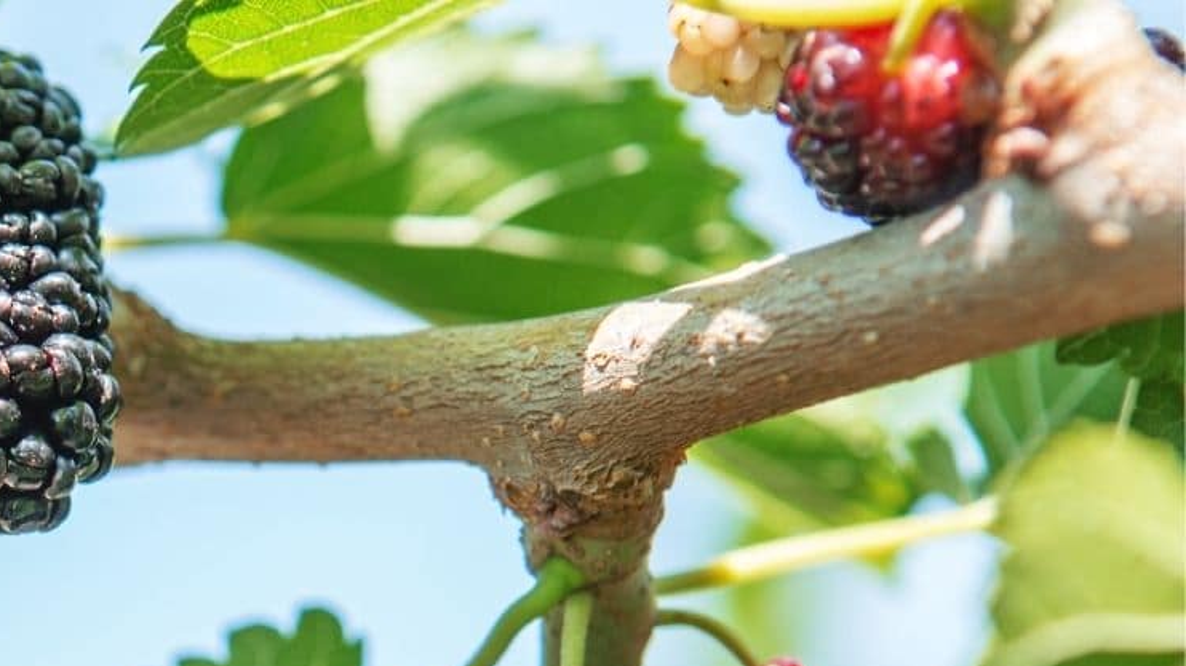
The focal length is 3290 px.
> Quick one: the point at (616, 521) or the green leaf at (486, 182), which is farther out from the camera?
The green leaf at (486, 182)
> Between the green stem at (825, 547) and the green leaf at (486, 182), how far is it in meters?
Around 0.060 m
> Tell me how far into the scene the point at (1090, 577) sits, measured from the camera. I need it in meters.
Around 0.132 m
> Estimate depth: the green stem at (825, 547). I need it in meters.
Around 0.184 m
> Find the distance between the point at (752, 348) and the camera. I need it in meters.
Around 0.154 m
